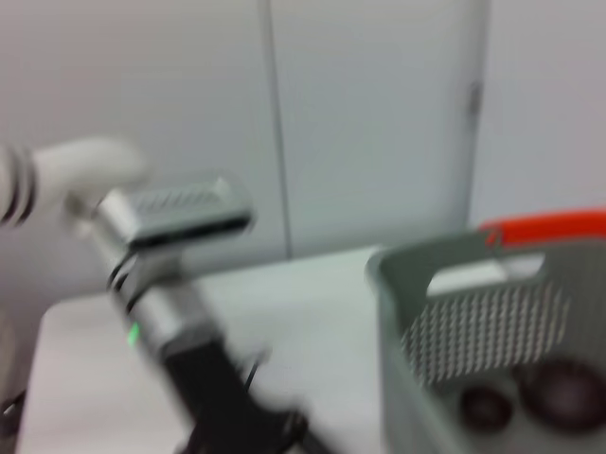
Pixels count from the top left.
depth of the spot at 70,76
63.4 centimeters.
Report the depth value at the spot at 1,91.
62.7 centimeters.
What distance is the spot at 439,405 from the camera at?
56.2 centimeters.
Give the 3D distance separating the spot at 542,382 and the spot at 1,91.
62.5 centimeters.
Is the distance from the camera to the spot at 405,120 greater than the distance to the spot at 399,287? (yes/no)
Yes.
